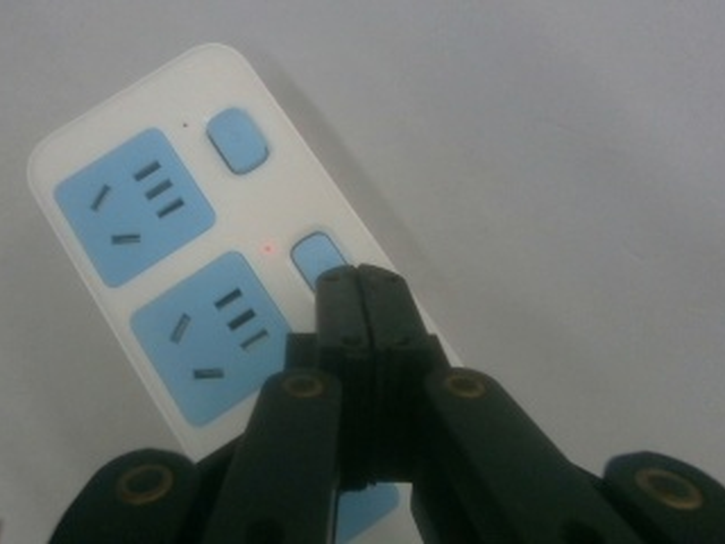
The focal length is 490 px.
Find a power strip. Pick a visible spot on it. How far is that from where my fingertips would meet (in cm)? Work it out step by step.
Where the fingertips would meet: pixel (350, 300), depth ~ 11.2 cm
Power strip: pixel (205, 221), depth ~ 13.0 cm
Forward = object depth - fingertip depth = 13.0 - 11.2 = 1.8 cm
Right of the fingertips ~ -3.7 cm
Down from the fingertips ~ -2.0 cm
Total distance = sqrt(forward**2 + right**2 + down**2) = sqrt(1.8**2 + (-3.7)**2 + (-2.0)**2) = 4.6 cm
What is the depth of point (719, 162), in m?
0.161
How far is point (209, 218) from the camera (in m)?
0.131
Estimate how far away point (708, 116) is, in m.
0.164
